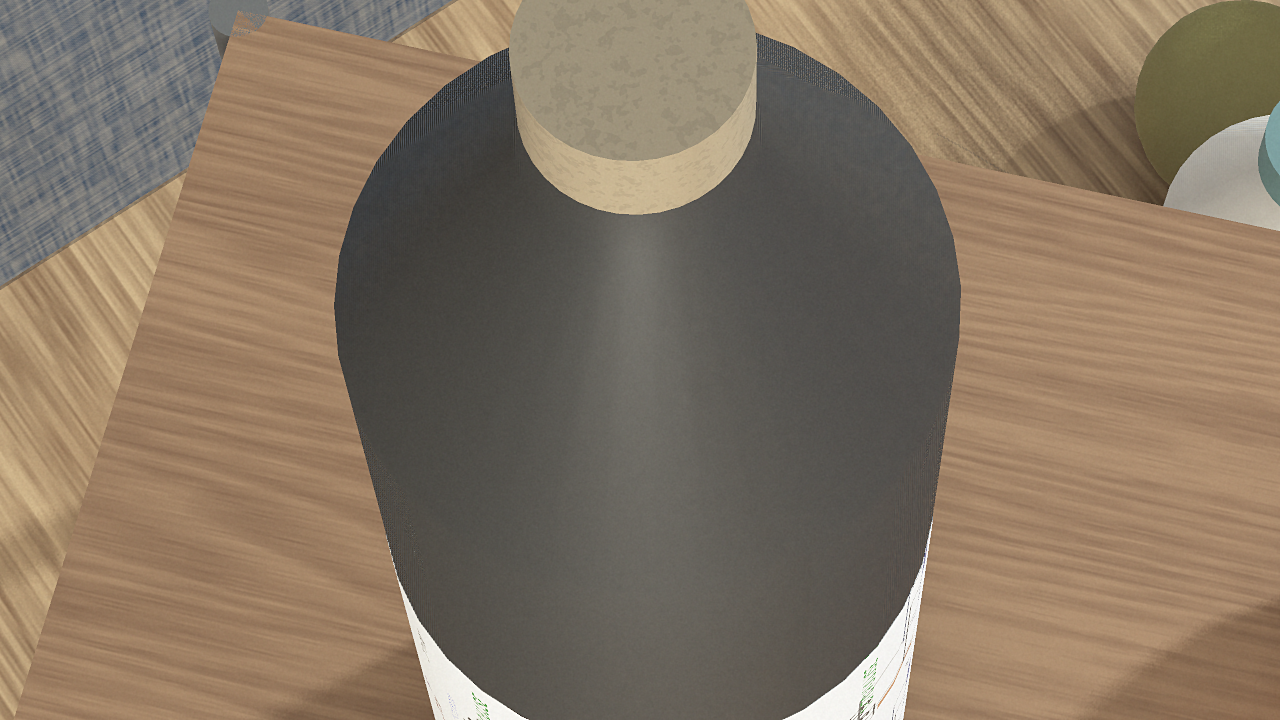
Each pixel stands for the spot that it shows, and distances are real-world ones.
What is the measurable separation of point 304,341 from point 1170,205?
24.1 cm

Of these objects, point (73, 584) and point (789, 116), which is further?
point (73, 584)

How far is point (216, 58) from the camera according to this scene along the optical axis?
1317 millimetres

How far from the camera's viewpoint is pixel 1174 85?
1.011 metres

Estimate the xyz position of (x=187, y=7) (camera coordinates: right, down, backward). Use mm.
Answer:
(-154, -120, -1275)

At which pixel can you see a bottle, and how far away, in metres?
[653,374], 0.485 metres

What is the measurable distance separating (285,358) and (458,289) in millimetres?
287

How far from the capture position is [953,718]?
2.439 feet

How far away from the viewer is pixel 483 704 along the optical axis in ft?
1.950

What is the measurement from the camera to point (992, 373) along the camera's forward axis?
0.770m

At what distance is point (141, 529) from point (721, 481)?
287mm

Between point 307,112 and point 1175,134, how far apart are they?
0.306 metres

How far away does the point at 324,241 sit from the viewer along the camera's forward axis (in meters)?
0.784

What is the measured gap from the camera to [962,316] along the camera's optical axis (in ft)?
2.542

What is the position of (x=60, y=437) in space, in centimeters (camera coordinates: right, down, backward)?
(-16.0, 2.1, -103.5)

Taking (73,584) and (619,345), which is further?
(73,584)

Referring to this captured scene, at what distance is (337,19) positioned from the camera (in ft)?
4.430

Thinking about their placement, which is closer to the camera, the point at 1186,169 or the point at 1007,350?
the point at 1007,350
